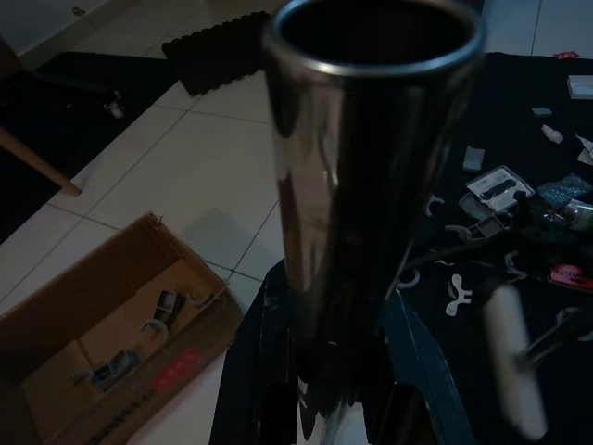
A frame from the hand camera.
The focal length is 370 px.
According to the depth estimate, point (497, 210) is 0.75 m from the camera.
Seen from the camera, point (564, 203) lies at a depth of 0.74 m.
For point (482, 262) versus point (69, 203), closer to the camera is point (482, 262).
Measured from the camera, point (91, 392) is 0.68 m away.
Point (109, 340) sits 0.73 m from the camera.
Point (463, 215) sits 0.77 m from the camera.
